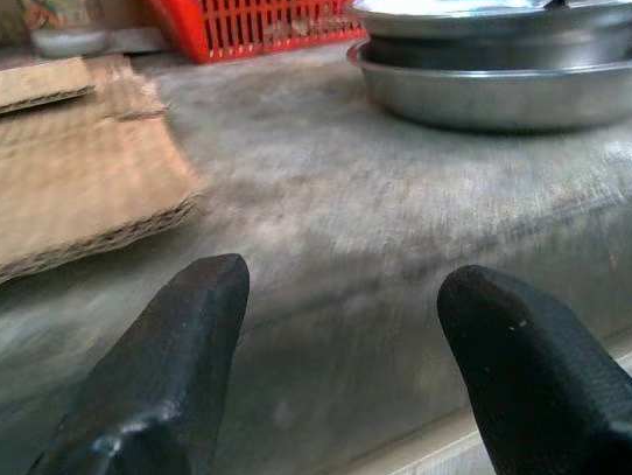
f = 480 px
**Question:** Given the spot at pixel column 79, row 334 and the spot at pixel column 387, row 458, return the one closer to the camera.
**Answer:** Pretty sure it's the spot at pixel column 79, row 334.

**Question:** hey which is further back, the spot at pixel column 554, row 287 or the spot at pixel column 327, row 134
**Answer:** The spot at pixel column 327, row 134 is more distant.

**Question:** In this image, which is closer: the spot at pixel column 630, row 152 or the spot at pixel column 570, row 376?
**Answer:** The spot at pixel column 570, row 376, it seems.

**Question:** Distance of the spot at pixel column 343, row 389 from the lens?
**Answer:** Approximately 146 mm.

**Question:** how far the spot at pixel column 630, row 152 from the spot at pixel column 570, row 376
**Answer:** About 159 mm apart.

